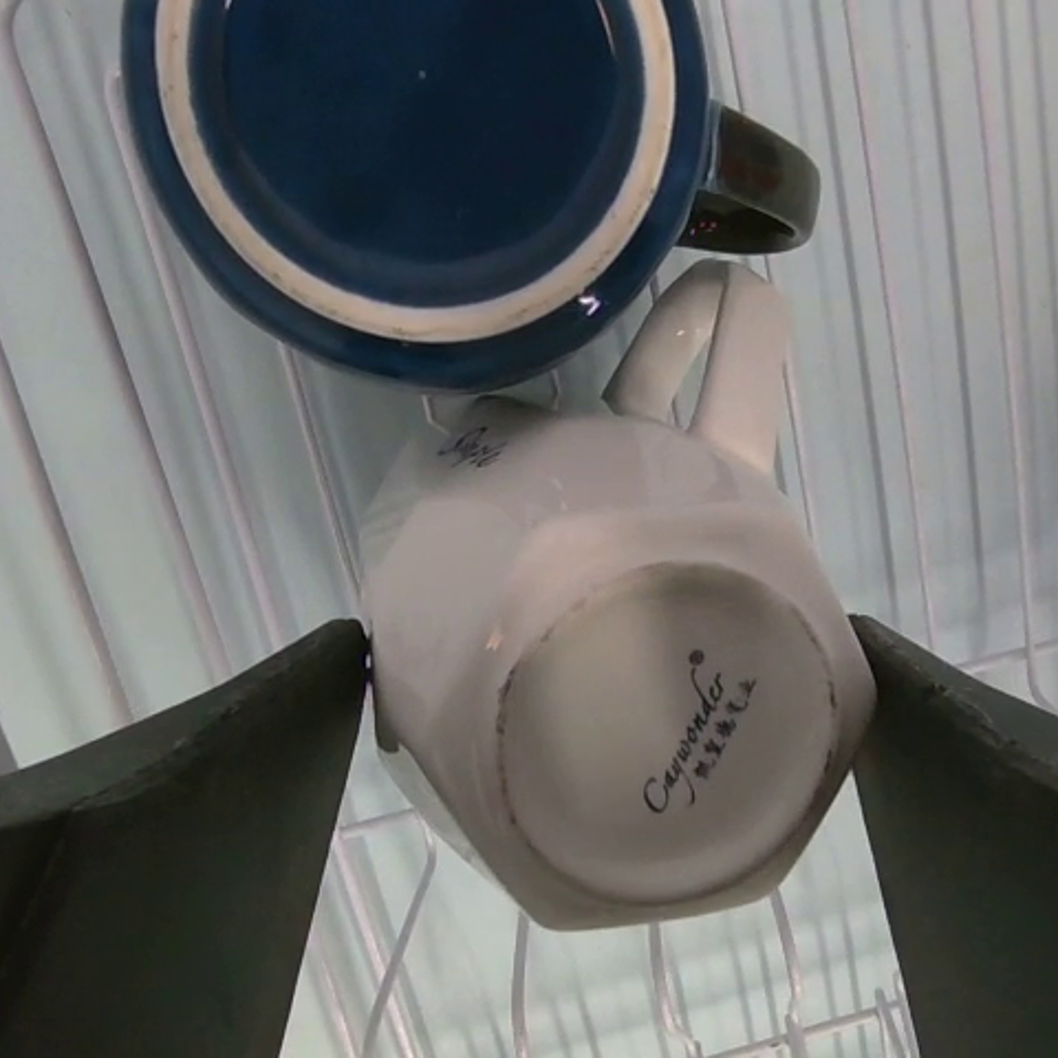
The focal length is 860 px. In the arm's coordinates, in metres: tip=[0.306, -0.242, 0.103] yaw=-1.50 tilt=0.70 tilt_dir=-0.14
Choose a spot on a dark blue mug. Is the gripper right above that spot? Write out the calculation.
Dark blue mug: pixel (426, 177)
Where the gripper would land: (598, 637)
Offset right in the image ≈ -0.026 m
Offset up in the image ≈ 0.072 m
Image right, in the arm's axes = (cos(yaw), sin(yaw)) = (cos(-1.50), sin(-1.50)) = (0.071, -0.997)
Image up, in the arm's axes = (-sin(yaw), cos(yaw)) = (0.997, 0.071)
Move = offset right × image right + offset up × image up = -0.026 × (0.071, -0.997) + 0.072 × (0.997, 0.071) = (0.070, 0.031) m
New position = tip + move = (0.306, -0.242) + (0.070, 0.031) = (0.376, -0.211) m
Distance to move = √(0.070² + 0.031²) = 0.077 m
Lined up (within 0.02 m)? 0.077 ≥ 0.02, so no
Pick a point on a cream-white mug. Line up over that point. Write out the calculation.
Cream-white mug: pixel (613, 717)
Where the gripper would land: (598, 637)
Offset right in the image ≈ -0.005 m
Offset up in the image ≈ 0.003 m
Image right, in the arm's axes = (cos(yaw), sin(yaw)) = (cos(-1.50), sin(-1.50)) = (0.071, -0.997)
Image up, in the arm's axes = (-sin(yaw), cos(yaw)) = (0.997, 0.071)
Move = offset right × image right + offset up × image up = -0.005 × (0.071, -0.997) + 0.003 × (0.997, 0.071) = (0.003, 0.005) m
New position = tip + move = (0.306, -0.242) + (0.003, 0.005) = (0.309, -0.237) m
Distance to move = √(0.003² + 0.005²) = 0.006 m
Lined up already (within 0.02 m)? 0.006 < 0.02, so yes
